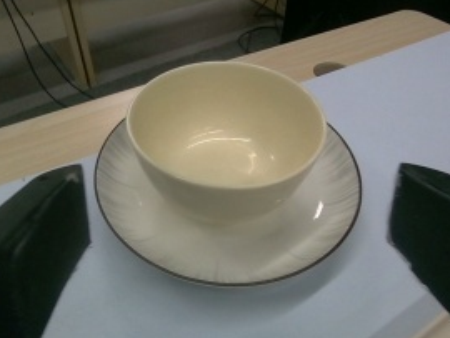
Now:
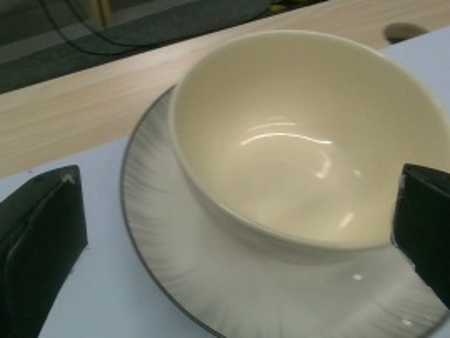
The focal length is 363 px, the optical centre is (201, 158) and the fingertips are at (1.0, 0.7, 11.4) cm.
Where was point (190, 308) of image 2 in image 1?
[151, 258]
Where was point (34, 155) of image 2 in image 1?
[27, 171]
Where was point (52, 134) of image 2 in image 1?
[41, 155]
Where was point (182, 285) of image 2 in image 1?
[145, 245]
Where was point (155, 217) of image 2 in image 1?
[123, 202]
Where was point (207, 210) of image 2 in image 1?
[163, 194]
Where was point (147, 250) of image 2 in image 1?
[117, 224]
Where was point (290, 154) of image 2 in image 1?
[223, 151]
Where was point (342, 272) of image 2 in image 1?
[267, 226]
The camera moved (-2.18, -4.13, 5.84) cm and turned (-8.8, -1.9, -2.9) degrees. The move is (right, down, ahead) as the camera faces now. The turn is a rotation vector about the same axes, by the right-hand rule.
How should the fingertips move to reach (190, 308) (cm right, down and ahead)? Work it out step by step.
Match in image 1: (151, 258)
Lens distortion: small
With the camera's turn undone = (151, 258) rotated by (8.8, 1.9, 2.9) degrees = (161, 198)
Shift in y = 198 - 308 = -110 px
Pixels from centre = 198 - 158 = 40 px
Depth = (focal length * move down - pixels from centre * move ahead) / shift = (363 * (-4.13) - 40 * 5.84) / (-110) = (-1499.19 - 233.6) / (-110) = -1732.79 / (-110) = 15.8 cm
Right of the camera = (x - centre x) * depth / focal length = (190 - 201) * 15.8 / 363 = -0.5 cm
Down from the camera = (y - centre y) * depth / focal length = (308 - 158) * 15.8 / 363 = 6.5 cm
Offset = (right, down, depth) - fingertips = (-0.5, 6.5, 15.8) - (1.0, 0.7, 11.4) = (-1.5, 5.8, 4.4) cm
Would the fingertips close on that exact spot? no
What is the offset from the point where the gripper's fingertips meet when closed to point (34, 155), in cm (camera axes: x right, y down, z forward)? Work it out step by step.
Match in image 1: (27, 171)
Lens distortion: small
With the camera's turn undone = (27, 171) rotated by (8.8, 1.9, 2.9) degrees = (41, 107)
Shift in y = 107 - 155 = -48 px
Pixels from centre = 107 - 158 = -51 px
Depth = (focal length * move down - pixels from centre * move ahead) / shift = (363 * (-4.13) - (-51) * 5.84) / (-48) = (-1499.19 - (-297.84)) / (-48) = -1201.35 / (-48) = 25.0 cm
Right of the camera = (x - centre x) * depth / focal length = (34 - 201) * 25.0 / 363 = -11.5 cm
Down from the camera = (y - centre y) * depth / focal length = (155 - 158) * 25.0 / 363 = -0.2 cm
Offset = (right, down, depth) - fingertips = (-11.5, -0.2, 25.0) - (1.0, 0.7, 11.4) = (-12.5, -0.9, 13.6) cm
Would the fingertips close on that exact spot? no
